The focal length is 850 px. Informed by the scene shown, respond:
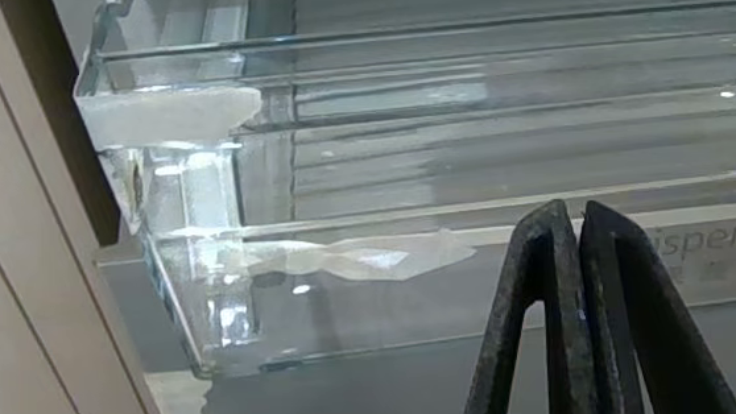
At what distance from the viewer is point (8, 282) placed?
0.677 metres

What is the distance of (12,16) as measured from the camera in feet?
1.827

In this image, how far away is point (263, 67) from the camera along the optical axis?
278 millimetres

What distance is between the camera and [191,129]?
0.278 meters

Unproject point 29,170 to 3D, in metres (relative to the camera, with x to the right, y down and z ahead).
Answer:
(-0.225, -0.023, 0.621)

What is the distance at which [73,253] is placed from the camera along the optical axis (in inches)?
26.18

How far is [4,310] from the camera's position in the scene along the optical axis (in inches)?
27.24

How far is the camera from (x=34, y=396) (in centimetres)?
74.8

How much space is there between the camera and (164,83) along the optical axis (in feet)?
0.916

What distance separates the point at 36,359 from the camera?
0.724 m

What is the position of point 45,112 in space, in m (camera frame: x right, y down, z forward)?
(-0.205, -0.060, 0.595)
